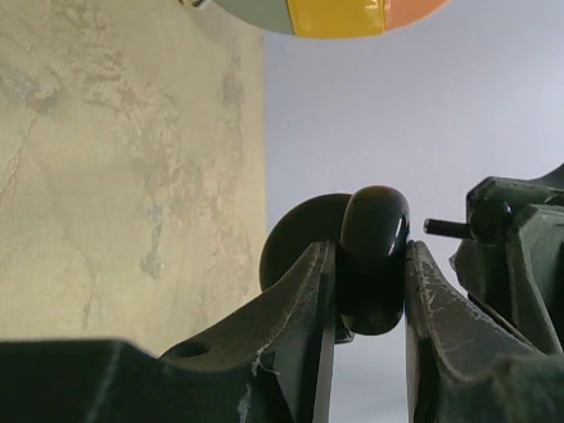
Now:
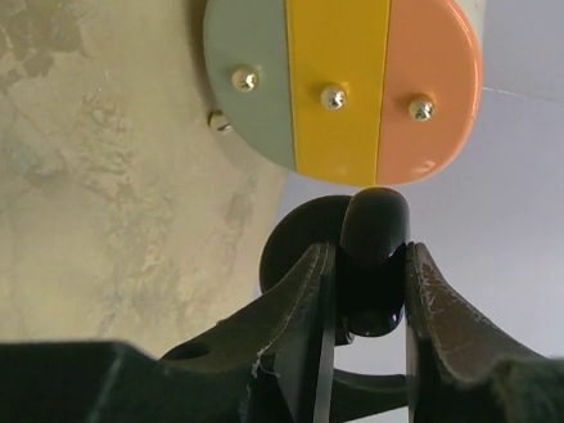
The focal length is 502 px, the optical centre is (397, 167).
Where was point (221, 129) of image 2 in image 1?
[197, 4]
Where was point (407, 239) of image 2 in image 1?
on the gripper
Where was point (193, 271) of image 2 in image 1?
[211, 165]
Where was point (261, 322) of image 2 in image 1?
on the gripper
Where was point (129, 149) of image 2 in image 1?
[116, 49]
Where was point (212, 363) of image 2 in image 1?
on the gripper
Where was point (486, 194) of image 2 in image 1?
[474, 19]
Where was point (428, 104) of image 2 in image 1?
out of view
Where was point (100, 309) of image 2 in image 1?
[147, 224]
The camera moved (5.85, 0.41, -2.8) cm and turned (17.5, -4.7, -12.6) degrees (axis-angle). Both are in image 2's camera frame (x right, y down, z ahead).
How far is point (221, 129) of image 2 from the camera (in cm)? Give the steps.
In image 1: (197, 4)
Lens distortion: small
Without the rotation = (197, 4) rotated by (-17.5, 4.7, 12.6) degrees = (274, 132)
Parallax in x = 274 - 221 = 53 px
Pixels from centre = 274 - 397 = -123 px
Depth = (focal length × move right - pixels from centre × move ahead) / parallax = (502 × 5.85 - (-123) × (-2.8)) / 53 = (2936.7 - 344.4) / 53 = 2592.3 / 53 = 48.9 cm
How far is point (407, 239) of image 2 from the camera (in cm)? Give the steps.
In image 1: it moves with the camera, so can't triangulate
Depth ≈ 14.4 cm
